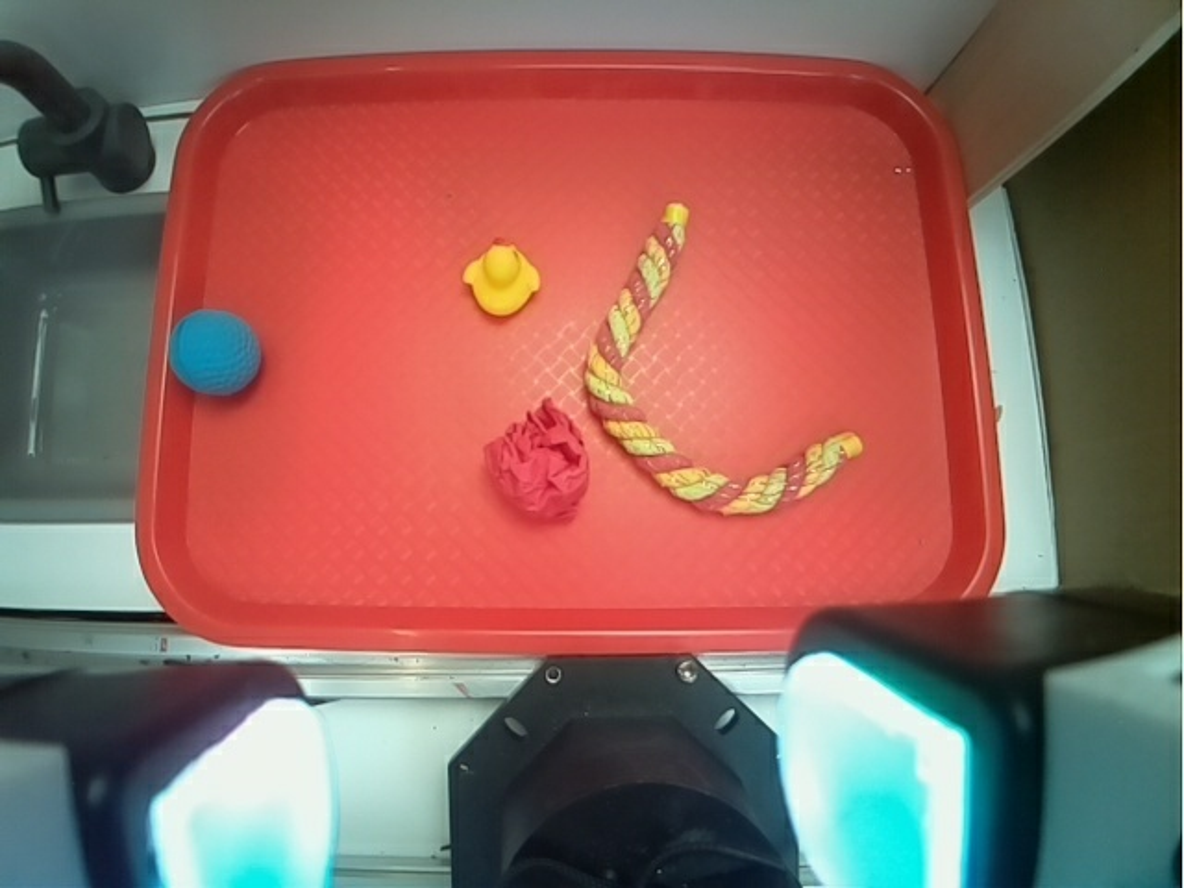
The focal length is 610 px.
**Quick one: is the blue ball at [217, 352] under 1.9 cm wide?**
No.

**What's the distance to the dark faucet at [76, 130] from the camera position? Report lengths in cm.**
28 cm.

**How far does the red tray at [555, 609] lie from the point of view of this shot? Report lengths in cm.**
28 cm.

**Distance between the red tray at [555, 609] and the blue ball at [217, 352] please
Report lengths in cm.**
19 cm.

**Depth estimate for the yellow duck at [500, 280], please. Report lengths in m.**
0.28 m.

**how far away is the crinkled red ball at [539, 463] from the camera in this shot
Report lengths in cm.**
26 cm.

